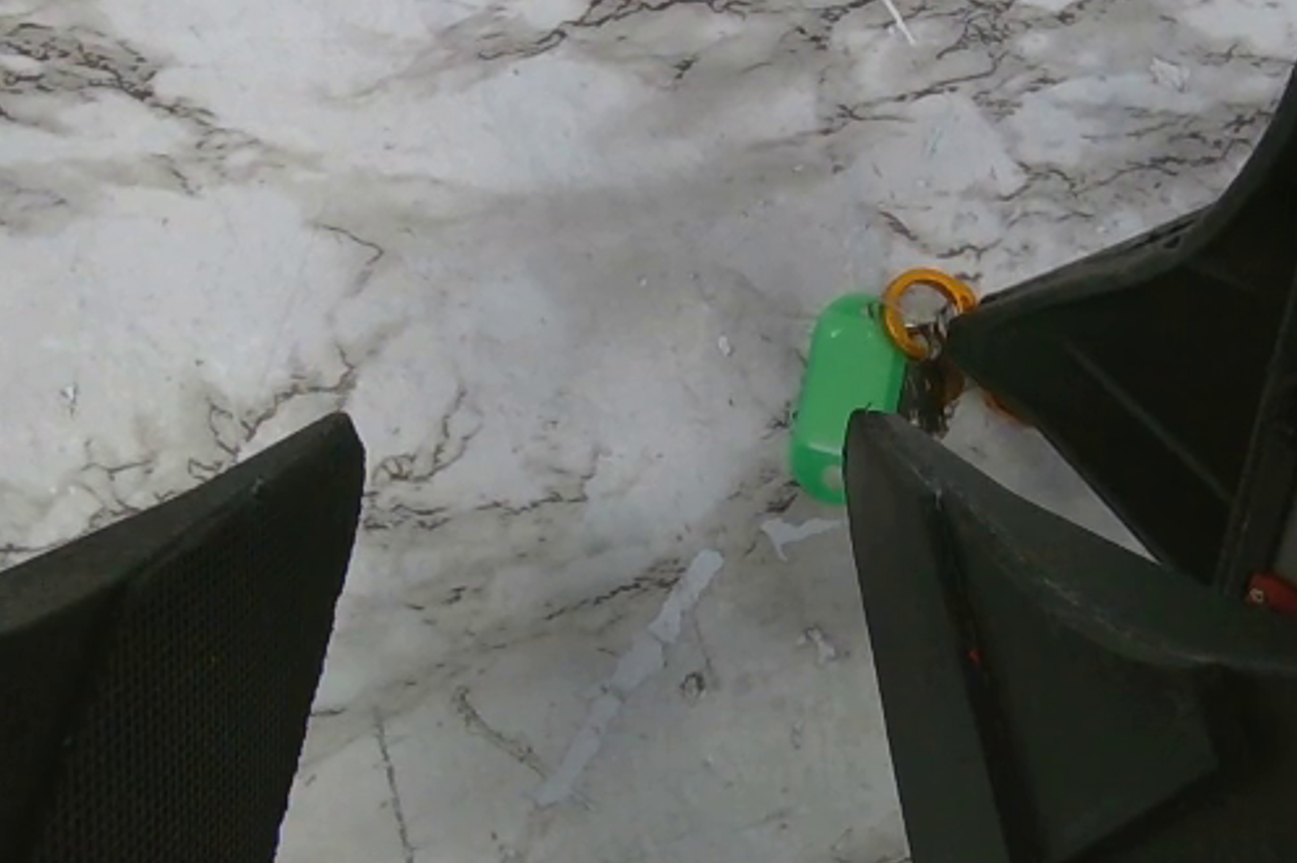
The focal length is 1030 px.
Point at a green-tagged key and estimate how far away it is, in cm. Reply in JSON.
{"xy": [856, 367], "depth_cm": 23.4}
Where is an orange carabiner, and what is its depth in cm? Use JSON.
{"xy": [953, 288], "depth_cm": 23.9}
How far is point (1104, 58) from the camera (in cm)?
26.5
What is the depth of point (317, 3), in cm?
23.1
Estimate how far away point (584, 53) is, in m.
0.24
